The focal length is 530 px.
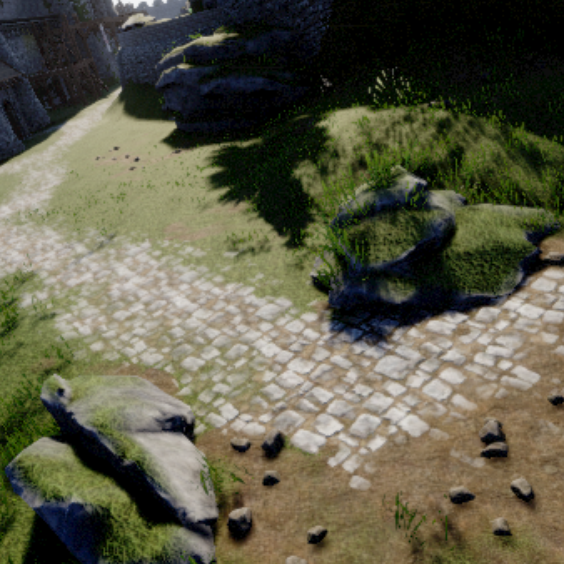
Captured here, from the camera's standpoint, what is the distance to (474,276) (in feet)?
27.9

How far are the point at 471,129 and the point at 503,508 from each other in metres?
9.89

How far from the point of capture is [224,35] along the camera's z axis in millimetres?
24656

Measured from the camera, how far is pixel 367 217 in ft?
31.7

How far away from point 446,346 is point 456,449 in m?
1.89

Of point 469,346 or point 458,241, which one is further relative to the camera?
point 458,241

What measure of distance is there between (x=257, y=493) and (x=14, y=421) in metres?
4.49

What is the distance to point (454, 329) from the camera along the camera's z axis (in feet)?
25.8

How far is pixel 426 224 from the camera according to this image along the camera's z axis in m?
9.12

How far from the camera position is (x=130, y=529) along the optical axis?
5.31 meters

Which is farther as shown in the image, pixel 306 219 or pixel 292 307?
pixel 306 219

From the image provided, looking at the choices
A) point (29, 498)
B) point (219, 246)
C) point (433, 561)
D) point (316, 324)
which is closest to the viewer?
point (433, 561)

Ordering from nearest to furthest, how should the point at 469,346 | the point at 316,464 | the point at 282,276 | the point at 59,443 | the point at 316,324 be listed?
the point at 316,464
the point at 59,443
the point at 469,346
the point at 316,324
the point at 282,276

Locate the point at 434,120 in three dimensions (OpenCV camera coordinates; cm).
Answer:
(398, -421, 1381)

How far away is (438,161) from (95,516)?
10.6m

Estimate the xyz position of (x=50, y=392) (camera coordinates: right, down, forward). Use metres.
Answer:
(-3.01, 1.43, 6.98)

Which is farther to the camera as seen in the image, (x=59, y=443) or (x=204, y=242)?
(x=204, y=242)

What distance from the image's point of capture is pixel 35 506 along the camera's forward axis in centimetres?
541

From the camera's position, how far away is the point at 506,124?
41.0ft

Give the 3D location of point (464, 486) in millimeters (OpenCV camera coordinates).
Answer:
(1898, 2109, 5604)

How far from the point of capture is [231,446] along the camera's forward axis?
6.86 meters

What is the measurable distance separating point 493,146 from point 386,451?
860 centimetres

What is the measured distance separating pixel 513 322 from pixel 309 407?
320cm
